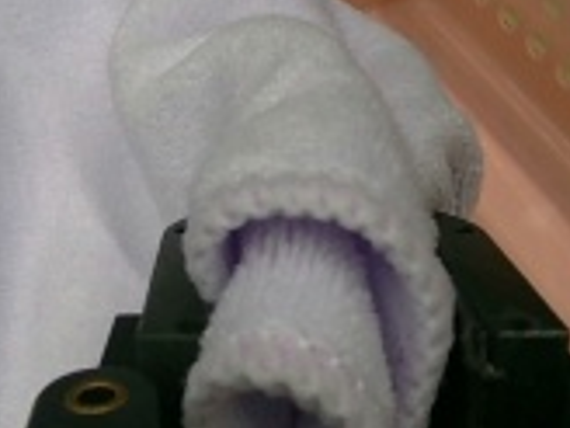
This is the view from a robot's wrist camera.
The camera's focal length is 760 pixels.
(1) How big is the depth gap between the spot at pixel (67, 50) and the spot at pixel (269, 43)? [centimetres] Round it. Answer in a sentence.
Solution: The difference in camera distance, the spot at pixel (67, 50) minus the spot at pixel (269, 43), is 4 cm.
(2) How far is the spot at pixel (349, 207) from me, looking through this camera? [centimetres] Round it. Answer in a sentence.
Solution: From the viewpoint of this photo, the spot at pixel (349, 207) is 7 cm away.
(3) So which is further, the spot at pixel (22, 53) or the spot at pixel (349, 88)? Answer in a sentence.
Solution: In terms of distance to the camera, between the spot at pixel (22, 53) and the spot at pixel (349, 88) the larger belongs to the spot at pixel (22, 53).
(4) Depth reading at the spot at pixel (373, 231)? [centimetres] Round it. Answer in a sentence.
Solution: From the lens, the spot at pixel (373, 231) is about 7 cm away.
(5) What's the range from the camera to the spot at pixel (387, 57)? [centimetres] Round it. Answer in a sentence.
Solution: The scene depth at the spot at pixel (387, 57) is 14 cm.
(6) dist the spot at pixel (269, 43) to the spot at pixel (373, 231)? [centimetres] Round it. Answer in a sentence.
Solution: The 3D distance between the spot at pixel (269, 43) and the spot at pixel (373, 231) comes to 5 cm.
